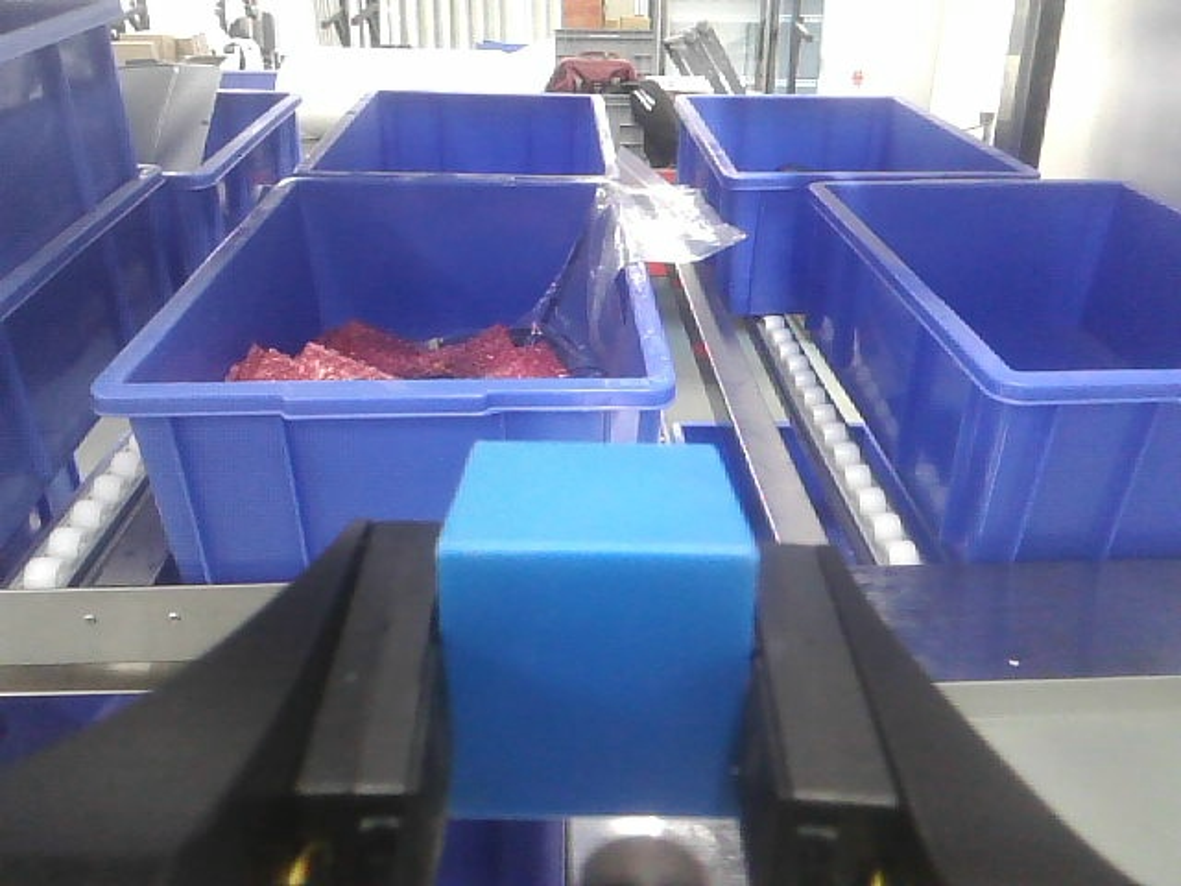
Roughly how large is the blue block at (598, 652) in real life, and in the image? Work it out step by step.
Actual span: about 4.4 cm
Endpoints: (598, 445), (598, 813)
Span in pixels = 813 - 445 = 368 px
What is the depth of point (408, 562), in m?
0.10
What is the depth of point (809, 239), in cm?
98.2
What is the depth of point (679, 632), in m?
0.10
